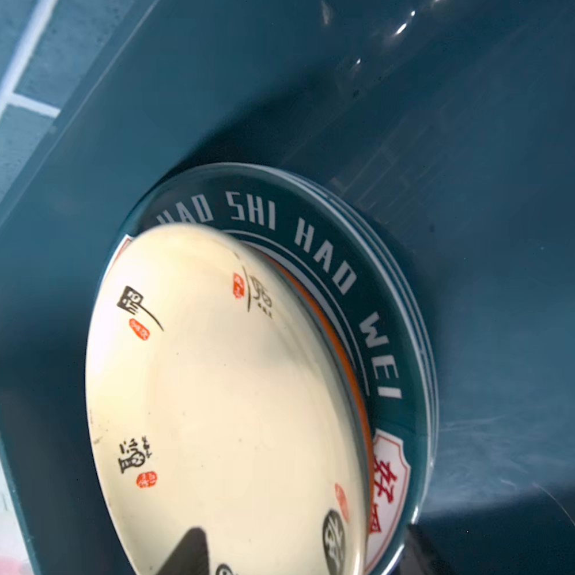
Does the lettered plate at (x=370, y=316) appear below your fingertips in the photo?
no
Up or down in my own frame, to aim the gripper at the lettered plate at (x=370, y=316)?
up
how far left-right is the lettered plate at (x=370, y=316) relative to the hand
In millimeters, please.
right: 26 millimeters
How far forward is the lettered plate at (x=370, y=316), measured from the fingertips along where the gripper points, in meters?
about 0.057 meters
